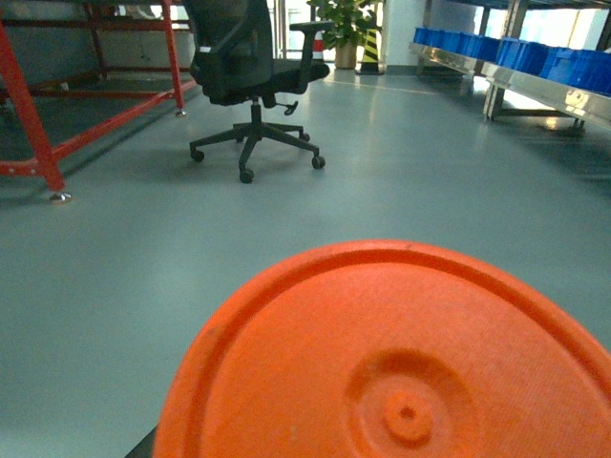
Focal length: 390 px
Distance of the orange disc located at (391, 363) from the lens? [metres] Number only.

0.096

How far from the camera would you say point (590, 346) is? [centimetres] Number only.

9.7

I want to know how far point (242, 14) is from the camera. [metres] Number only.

1.434

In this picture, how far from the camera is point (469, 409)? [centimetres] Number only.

8.8

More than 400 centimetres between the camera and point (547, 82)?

no

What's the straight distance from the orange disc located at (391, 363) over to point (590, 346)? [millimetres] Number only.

51

